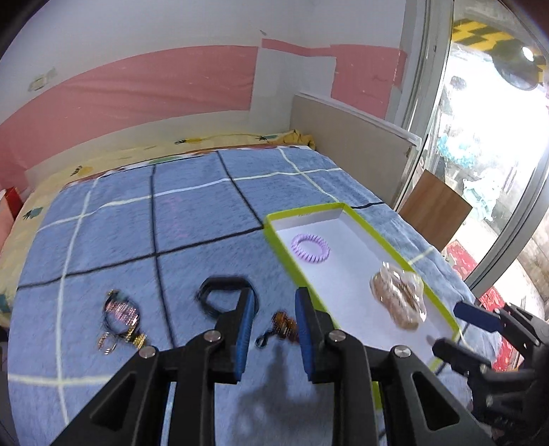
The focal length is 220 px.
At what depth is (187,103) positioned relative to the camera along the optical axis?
43.74 inches

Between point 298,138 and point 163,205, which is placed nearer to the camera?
point 163,205

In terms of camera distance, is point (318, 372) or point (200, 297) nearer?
point (318, 372)

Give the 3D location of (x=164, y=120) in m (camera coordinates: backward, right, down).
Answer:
(-1.111, -0.671, -0.645)

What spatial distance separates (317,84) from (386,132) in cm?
66.5

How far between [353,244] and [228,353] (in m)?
0.290

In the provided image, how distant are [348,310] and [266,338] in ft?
0.336

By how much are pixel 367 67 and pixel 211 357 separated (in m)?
1.225

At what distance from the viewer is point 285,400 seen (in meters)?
0.146

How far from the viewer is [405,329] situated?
0.688ft

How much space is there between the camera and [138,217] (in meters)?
0.309

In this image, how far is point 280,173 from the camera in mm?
477

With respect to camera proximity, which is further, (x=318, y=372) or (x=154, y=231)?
(x=154, y=231)

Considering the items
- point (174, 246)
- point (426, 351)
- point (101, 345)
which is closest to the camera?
point (101, 345)

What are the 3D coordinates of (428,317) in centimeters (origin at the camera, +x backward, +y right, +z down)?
(-22.3, 21.2, 12.5)

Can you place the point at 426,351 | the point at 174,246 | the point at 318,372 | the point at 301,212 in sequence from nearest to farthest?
the point at 318,372
the point at 426,351
the point at 174,246
the point at 301,212

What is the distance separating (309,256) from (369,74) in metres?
1.049

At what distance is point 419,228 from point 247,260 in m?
0.888

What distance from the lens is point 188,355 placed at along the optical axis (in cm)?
6.2

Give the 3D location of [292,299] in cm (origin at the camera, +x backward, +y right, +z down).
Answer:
(-23.7, 2.1, 8.7)

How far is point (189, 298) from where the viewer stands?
0.218 meters

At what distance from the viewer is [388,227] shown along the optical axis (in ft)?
1.207

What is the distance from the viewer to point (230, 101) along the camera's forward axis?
1.224m
